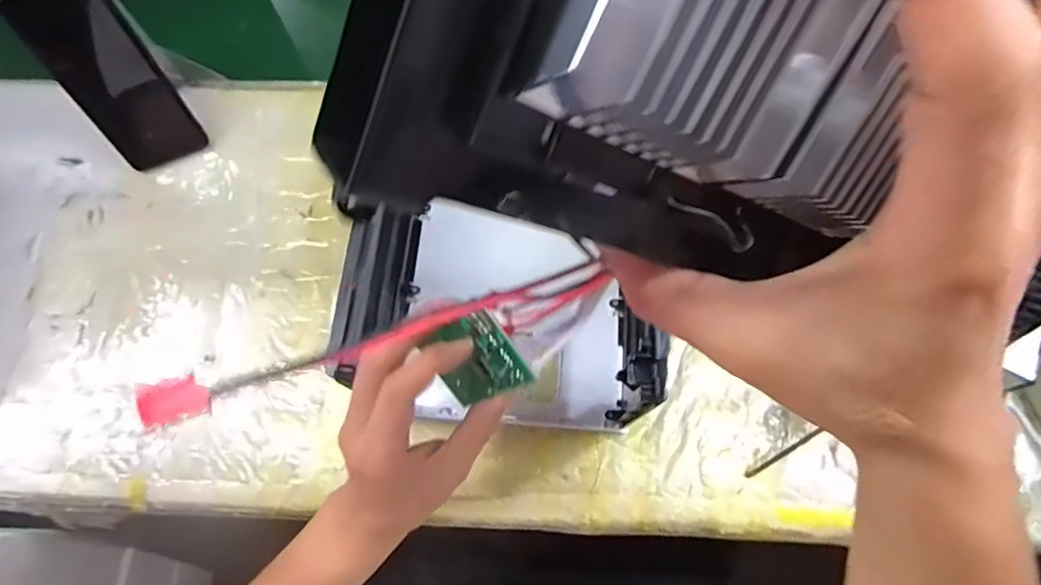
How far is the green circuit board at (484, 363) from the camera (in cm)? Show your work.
Endpoints: (450, 323), (500, 394)
Actual span ~ 5.1 cm
Span in the image = sqrt((500 - 450)**2 + (394 - 323)**2) = 87 px
Focal length ~ 560 px
Distance = focal length * actual span / span in the image = 560 * 5.1 / 87 = 32.8 cm
